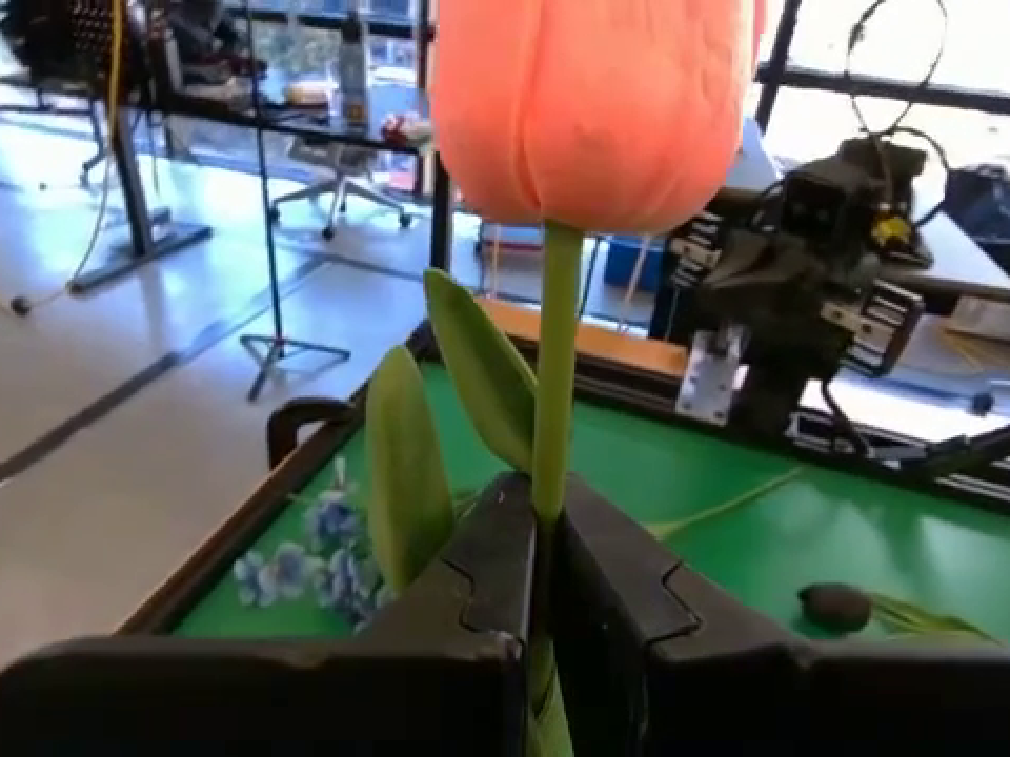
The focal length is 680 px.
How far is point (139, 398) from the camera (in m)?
2.047
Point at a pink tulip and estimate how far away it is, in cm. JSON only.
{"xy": [588, 87], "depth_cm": 7.4}
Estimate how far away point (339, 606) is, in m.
0.451
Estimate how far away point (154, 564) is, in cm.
153.5
